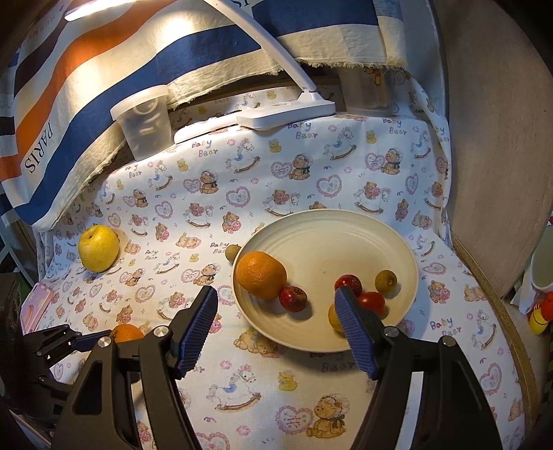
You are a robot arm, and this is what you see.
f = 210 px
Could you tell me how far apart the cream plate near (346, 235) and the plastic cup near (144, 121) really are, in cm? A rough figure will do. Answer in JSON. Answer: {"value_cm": 34}
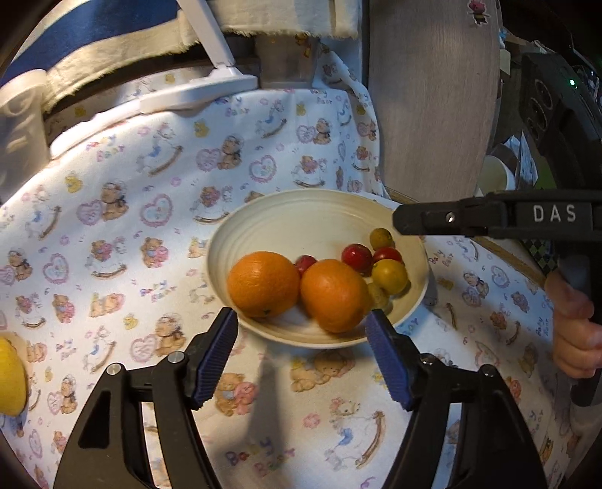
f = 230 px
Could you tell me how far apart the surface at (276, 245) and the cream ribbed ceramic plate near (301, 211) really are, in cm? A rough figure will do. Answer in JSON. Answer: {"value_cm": 6}
